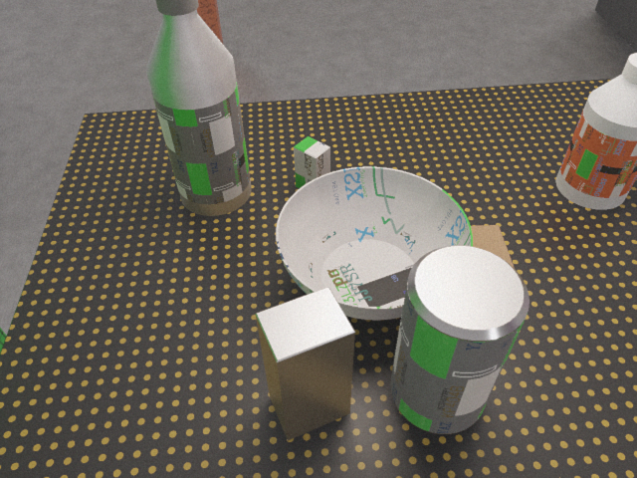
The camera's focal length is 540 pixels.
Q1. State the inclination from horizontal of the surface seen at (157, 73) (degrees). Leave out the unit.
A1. 60

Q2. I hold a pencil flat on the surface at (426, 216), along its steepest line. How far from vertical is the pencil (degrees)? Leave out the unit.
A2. 31

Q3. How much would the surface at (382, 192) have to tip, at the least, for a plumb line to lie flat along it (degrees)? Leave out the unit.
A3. 27

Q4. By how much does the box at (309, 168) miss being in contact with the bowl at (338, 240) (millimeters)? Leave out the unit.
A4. 38

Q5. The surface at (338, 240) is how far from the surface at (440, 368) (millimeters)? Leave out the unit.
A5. 190

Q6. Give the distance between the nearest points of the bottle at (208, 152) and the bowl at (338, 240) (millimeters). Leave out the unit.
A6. 75

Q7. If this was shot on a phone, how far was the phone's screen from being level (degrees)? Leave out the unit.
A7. 43

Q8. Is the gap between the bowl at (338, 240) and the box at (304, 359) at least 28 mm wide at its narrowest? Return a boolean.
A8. False

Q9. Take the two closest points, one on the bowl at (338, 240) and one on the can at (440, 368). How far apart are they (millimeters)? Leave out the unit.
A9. 3

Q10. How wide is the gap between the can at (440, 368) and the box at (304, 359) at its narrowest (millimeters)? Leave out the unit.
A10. 31

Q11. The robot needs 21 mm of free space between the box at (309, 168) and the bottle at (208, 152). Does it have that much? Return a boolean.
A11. True

